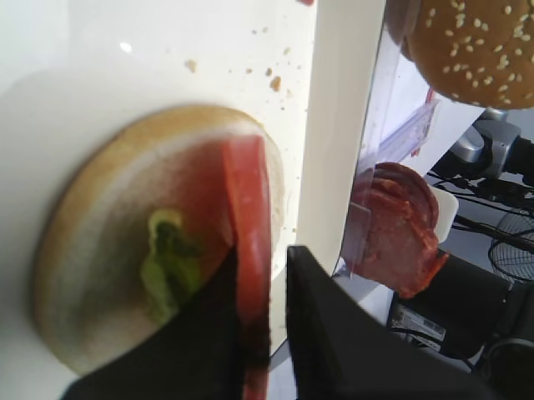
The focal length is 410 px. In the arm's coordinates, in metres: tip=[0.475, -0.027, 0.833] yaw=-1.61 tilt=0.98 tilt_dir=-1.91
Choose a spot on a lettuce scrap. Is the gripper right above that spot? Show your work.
Lettuce scrap: pixel (171, 267)
Where the gripper would land: (175, 224)
Error right in the picture ≈ -0.018 m
Error up in the picture ≈ 0.005 m, ignoring height (the point only appears below the landing spot because of the viewpoint)
Picture right, in the arm's axes = (cos(yaw), sin(yaw)) = (cos(-1.61), sin(-1.61)) = (-0.039, -0.999)
Picture up, in the arm's axes = (-sin(yaw), cos(yaw)) = (0.999, -0.039)
Move = error right × picture right + error up × picture up = -0.018 × (-0.039, -0.999) + 0.005 × (0.999, -0.039) = (0.006, 0.018) m
Target = tip + move = (0.475, -0.027) + (0.006, 0.018) = (0.481, -0.009) m
Distance to move = √(0.006² + 0.018²) = 0.019 m
Lined up (within 0.02 m)? 0.019 < 0.02, so yes
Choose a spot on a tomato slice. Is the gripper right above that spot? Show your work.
Tomato slice: pixel (248, 226)
Where the gripper would land: (175, 224)
Error right in the picture ≈ -0.011 m, ignoring height (the point only appears right of the landing spot because of the viewpoint)
Error up in the picture ≈ 0.028 m
Picture right, in the arm's axes = (cos(yaw), sin(yaw)) = (cos(-1.61), sin(-1.61)) = (-0.039, -0.999)
Picture up, in the arm's axes = (-sin(yaw), cos(yaw)) = (0.999, -0.039)
Move = error right × picture right + error up × picture up = -0.011 × (-0.039, -0.999) + 0.028 × (0.999, -0.039) = (0.028, 0.010) m
Target = tip + move = (0.475, -0.027) + (0.028, 0.010) = (0.503, -0.017) m
Distance to move = √(0.028² + 0.010²) = 0.030 m
Lined up (within 0.02 m)? 0.030 ≥ 0.02, so no
